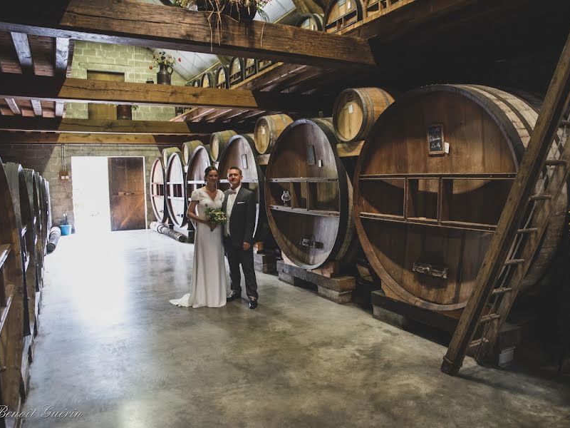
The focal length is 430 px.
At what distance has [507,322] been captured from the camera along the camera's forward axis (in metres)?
3.17

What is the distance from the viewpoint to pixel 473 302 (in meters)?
2.79

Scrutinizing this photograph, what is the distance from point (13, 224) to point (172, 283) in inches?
135

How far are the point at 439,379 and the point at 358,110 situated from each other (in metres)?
2.41

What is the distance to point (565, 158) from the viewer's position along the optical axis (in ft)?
8.72

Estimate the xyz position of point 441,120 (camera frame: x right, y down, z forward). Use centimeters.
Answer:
(122, -72, 337)

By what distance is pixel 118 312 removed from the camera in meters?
4.43

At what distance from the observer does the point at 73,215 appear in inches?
484

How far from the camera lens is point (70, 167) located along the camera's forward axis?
12.3m

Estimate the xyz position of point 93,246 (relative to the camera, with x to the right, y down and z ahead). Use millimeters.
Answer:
(-3966, 673, 9066)

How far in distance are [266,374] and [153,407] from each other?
77cm

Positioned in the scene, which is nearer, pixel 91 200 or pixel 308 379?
pixel 308 379

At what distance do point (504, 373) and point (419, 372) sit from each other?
0.56 metres

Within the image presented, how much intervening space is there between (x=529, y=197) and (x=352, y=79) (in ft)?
11.7

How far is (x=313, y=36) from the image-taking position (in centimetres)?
388

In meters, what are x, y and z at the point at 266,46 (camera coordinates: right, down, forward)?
(-0.16, -1.40, 3.63)

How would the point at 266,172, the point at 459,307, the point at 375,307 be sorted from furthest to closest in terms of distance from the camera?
the point at 266,172 > the point at 375,307 > the point at 459,307

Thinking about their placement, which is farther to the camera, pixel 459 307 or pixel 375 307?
pixel 375 307

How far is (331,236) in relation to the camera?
4.67 m

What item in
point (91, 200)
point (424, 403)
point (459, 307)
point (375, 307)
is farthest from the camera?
point (91, 200)

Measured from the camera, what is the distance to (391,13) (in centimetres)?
372

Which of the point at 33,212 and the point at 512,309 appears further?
the point at 33,212

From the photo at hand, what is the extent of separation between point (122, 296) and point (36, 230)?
3.80 ft
